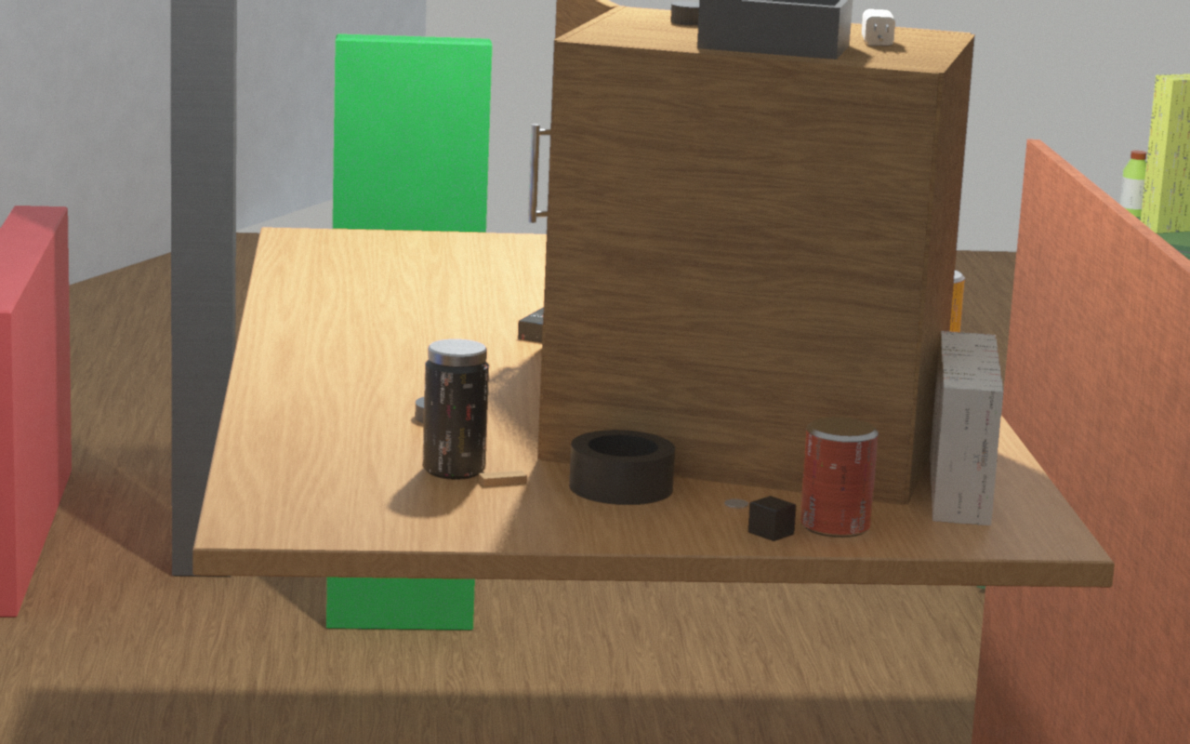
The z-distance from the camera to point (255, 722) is 13.8 feet.
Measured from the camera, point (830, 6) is 8.8 feet away.
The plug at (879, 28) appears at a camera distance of 9.1 feet.
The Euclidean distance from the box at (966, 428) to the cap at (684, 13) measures 1.9 feet.
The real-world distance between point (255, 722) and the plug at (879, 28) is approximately 6.3 feet.
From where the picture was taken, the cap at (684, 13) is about 9.4 feet away.
